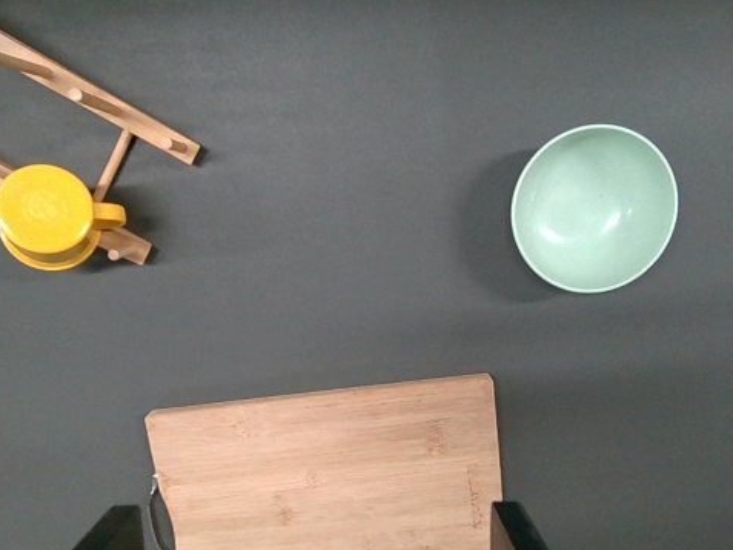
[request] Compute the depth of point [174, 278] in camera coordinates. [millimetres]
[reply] 546 mm
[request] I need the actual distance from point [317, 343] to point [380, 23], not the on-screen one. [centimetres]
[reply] 28.4 cm
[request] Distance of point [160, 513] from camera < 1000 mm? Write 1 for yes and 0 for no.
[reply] 1
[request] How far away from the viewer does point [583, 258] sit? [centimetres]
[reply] 52.4 cm
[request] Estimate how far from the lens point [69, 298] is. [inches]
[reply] 21.6 in
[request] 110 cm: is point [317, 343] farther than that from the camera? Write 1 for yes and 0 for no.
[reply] 0
